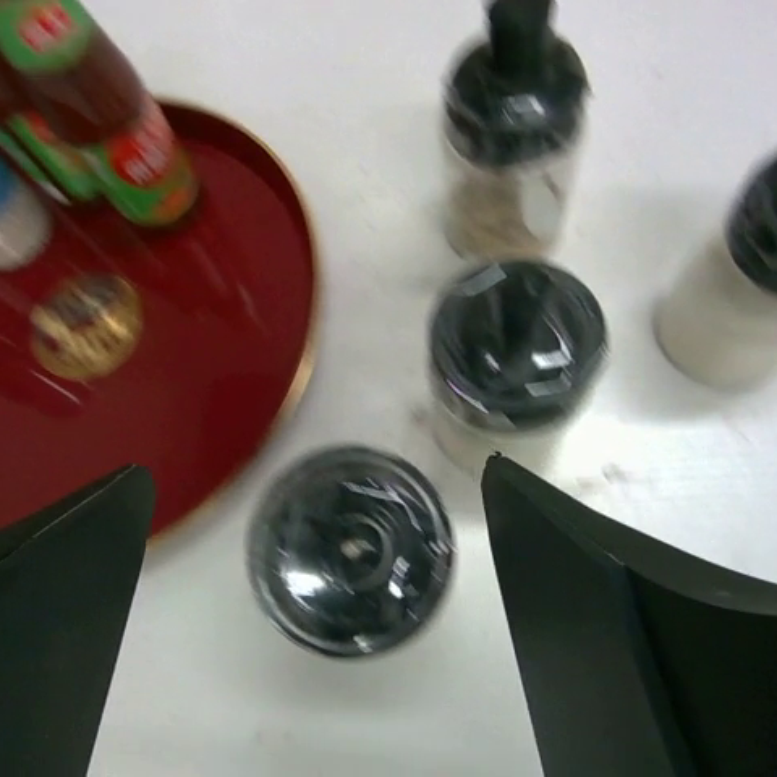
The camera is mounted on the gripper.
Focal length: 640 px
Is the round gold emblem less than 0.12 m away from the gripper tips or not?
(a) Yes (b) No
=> (b) No
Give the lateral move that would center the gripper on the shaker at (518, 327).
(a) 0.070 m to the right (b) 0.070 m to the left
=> (a) 0.070 m to the right
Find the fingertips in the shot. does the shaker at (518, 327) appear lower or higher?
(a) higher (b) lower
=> (a) higher
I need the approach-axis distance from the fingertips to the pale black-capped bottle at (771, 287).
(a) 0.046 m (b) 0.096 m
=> (b) 0.096 m
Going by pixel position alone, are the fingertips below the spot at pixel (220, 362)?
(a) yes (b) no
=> (a) yes
